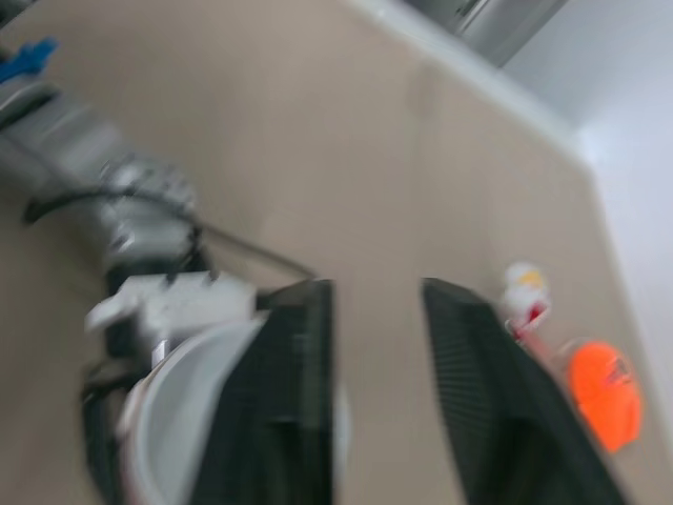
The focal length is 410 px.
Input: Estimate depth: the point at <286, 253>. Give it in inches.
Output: I'd say 13.3 inches.
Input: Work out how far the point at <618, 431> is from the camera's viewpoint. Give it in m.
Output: 0.405 meters.
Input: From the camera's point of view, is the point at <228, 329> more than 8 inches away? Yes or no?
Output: no
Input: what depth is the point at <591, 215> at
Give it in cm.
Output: Roughly 65.7 centimeters.
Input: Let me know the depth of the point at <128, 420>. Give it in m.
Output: Roughly 0.124 meters.
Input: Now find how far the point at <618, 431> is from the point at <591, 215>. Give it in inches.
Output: Approximately 14.6 inches.
